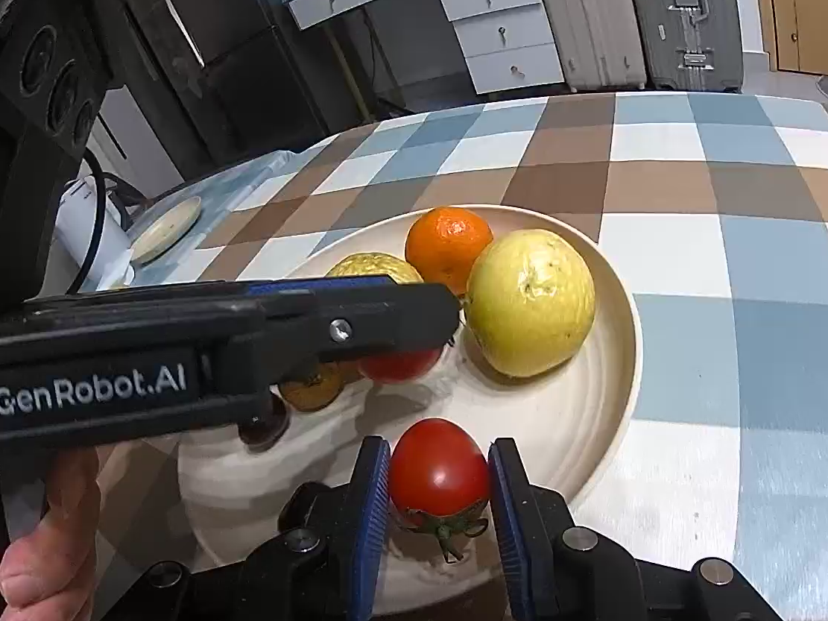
[INFO] the yellow-green round fruit at pixel (529, 292) breadth: 46 mm.
[INFO] the cream plate at pixel (177, 221) depth (from camera): 767 mm.
